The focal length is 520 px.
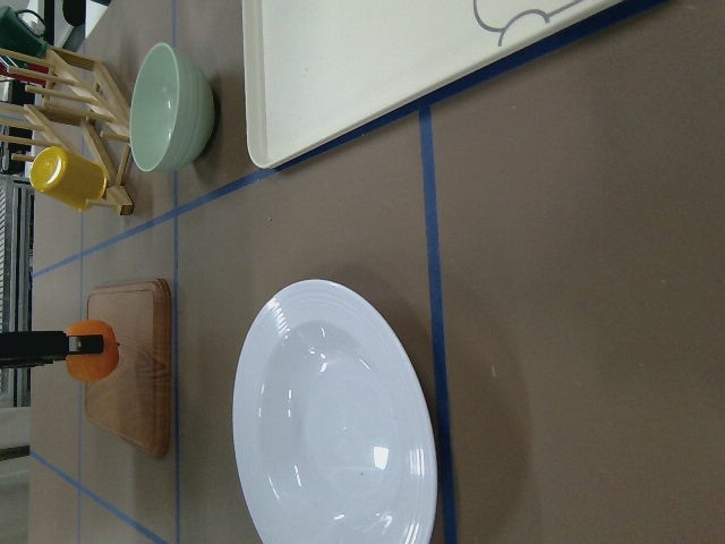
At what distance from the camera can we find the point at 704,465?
22.5cm

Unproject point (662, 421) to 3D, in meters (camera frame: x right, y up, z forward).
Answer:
(0.136, -0.069, 0.238)

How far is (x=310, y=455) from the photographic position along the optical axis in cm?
40.7

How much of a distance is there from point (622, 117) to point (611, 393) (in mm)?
135

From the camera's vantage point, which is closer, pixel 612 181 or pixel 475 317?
pixel 612 181

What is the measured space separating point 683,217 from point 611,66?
85 millimetres

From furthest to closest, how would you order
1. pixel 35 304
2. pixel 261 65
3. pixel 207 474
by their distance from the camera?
pixel 35 304, pixel 207 474, pixel 261 65

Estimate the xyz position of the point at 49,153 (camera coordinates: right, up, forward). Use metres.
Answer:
(-0.427, 0.159, 0.710)

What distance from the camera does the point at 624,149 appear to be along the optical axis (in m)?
0.254

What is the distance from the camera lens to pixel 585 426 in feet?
0.865

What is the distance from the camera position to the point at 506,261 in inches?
11.79

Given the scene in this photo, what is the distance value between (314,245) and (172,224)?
29.0 cm

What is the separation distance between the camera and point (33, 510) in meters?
1.140

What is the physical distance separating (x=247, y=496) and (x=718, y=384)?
1.142 feet

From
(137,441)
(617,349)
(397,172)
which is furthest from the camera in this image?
(137,441)

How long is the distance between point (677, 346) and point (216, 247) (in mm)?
446

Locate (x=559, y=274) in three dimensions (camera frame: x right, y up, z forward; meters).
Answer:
(0.104, -0.002, 0.276)

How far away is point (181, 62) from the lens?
522 millimetres

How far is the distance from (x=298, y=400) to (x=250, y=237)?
0.174 meters

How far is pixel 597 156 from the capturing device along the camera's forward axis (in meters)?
0.264

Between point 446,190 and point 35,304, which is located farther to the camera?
point 35,304

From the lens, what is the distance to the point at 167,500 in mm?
629

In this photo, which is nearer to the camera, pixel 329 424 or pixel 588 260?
pixel 588 260
